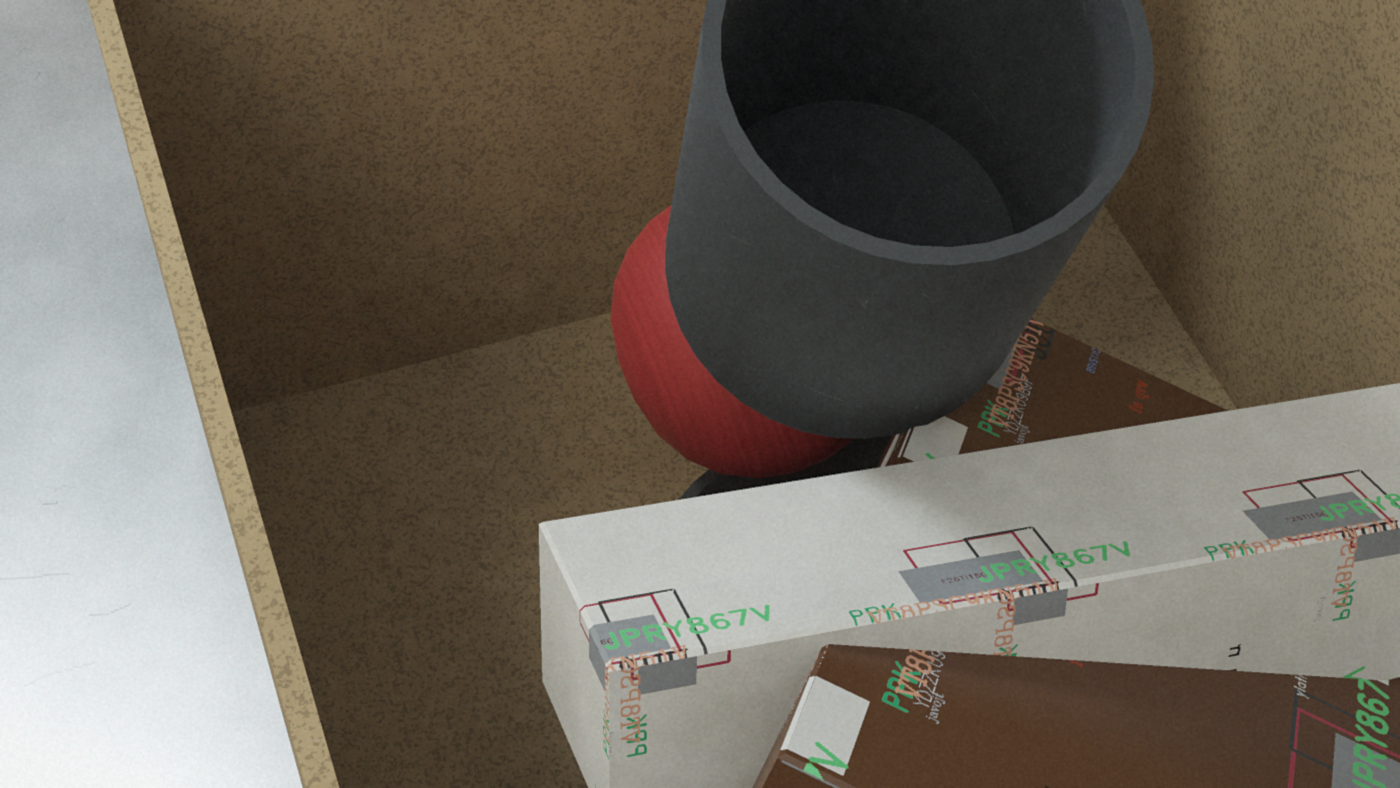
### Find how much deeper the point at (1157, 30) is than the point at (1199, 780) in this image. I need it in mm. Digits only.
195

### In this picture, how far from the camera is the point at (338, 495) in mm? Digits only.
582

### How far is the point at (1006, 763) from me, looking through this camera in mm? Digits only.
376

